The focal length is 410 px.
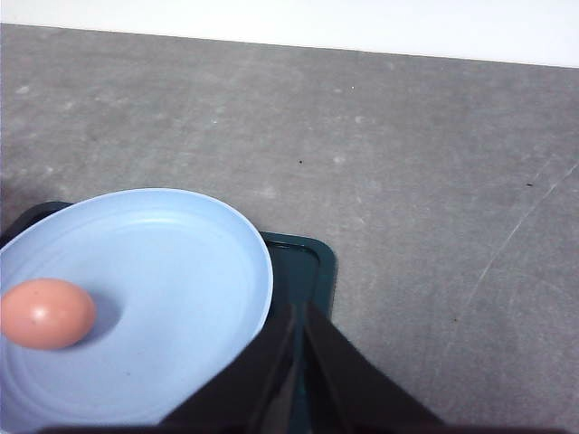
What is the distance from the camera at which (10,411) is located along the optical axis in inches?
8.72

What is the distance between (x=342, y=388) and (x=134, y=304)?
9.62 inches

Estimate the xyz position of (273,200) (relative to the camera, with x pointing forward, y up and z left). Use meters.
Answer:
(0.379, 0.015, 0.022)

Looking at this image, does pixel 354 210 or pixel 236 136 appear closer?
pixel 354 210

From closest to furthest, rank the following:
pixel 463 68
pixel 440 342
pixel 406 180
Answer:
pixel 440 342, pixel 406 180, pixel 463 68

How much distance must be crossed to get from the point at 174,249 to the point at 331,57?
409 mm

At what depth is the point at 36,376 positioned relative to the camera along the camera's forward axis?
9.62 inches

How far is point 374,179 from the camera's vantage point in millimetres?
402

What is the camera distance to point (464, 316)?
11.57 inches

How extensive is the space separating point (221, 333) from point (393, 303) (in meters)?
0.125

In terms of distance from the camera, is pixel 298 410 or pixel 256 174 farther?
pixel 256 174

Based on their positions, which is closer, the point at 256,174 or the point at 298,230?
the point at 298,230

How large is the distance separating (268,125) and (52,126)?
0.240 metres

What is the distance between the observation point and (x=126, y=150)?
0.428m

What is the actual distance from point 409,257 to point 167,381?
0.200 metres

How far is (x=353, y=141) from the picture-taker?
44.9cm

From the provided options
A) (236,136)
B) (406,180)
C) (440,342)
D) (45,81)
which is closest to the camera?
(440,342)

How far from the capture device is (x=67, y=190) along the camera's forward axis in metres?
0.382

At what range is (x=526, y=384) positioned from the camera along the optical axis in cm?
26.0

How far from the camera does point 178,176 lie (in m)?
0.400

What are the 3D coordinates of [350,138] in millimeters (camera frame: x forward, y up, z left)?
(453, 86, -59)

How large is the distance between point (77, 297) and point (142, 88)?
1.134ft

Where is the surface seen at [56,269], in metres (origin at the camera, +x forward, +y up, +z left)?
(0.303, -0.040, 0.177)
